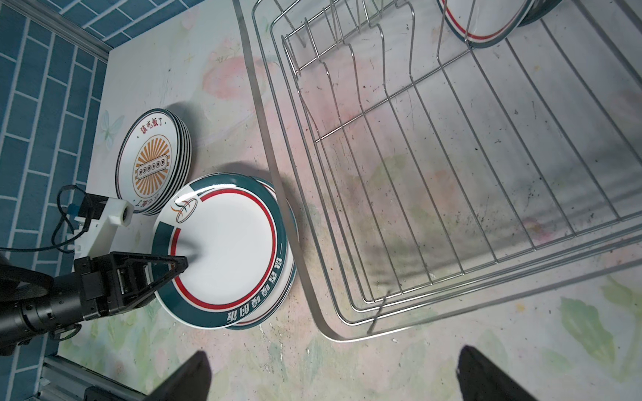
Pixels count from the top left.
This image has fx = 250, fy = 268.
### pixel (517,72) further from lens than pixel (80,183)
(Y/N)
N.

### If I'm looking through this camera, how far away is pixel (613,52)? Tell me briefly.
It's about 23.1 centimeters away.

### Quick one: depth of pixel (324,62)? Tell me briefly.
Close to 38.3 centimeters.

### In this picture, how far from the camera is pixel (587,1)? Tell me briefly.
That's 25.0 centimeters.

